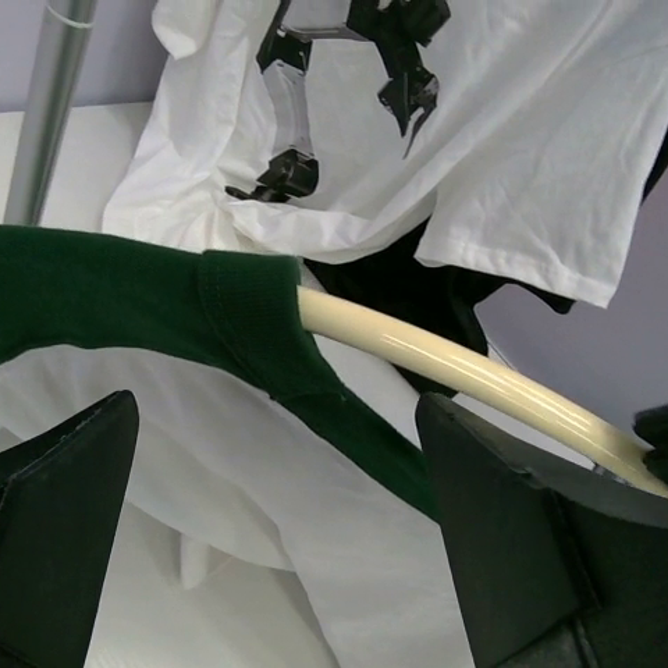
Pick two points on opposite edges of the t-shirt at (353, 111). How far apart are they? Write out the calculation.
Real size ≈ 47.8 cm
Opposite edges: (160, 85), (656, 153)
Size in pixels = √((656 - 160)² + (153 - 85)²) = 501 px
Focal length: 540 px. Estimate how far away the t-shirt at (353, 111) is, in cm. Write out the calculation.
Depth = focal length × real size / size in pixels = 540 × 47.8 / 501 = 51.5 cm
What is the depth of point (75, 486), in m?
0.107
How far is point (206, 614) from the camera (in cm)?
38.7
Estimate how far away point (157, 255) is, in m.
0.143
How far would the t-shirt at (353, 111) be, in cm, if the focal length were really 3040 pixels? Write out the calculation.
Depth = focal length × real size / size in pixels = 3040 × 47.8 / 501 = 290.0 cm
